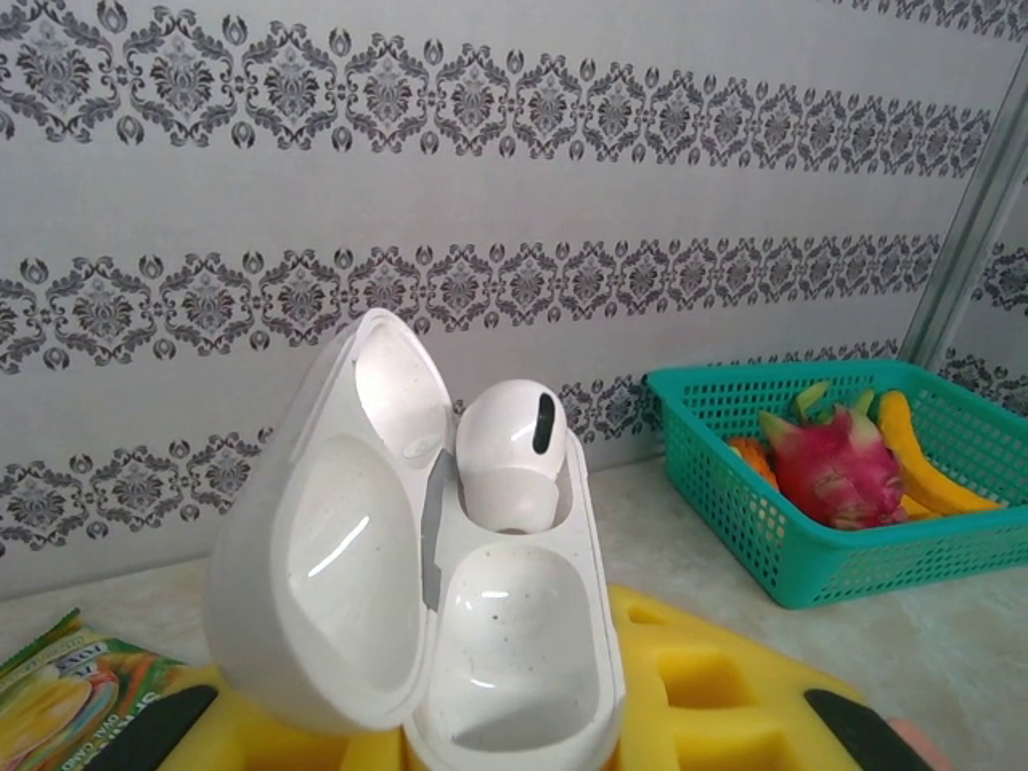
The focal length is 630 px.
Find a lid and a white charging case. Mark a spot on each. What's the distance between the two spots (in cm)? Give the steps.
Lid: pixel (323, 582), depth ≈ 5.5 cm
White charging case: pixel (365, 609), depth ≈ 5.7 cm
Difference in the image plane ≈ 0.4 cm
Depth difference = 5.7 − 5.5 = 0.2 cm
Distance = √(difference in the image plane² + depth difference²) = √(0.4² + 0.2²) = 0.4 cm
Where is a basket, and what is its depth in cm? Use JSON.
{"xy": [808, 562], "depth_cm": 45.2}
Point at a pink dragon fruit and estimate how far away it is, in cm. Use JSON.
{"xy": [837, 469], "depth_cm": 53.2}
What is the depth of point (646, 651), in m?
0.066
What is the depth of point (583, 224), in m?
0.516
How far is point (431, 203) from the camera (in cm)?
45.1
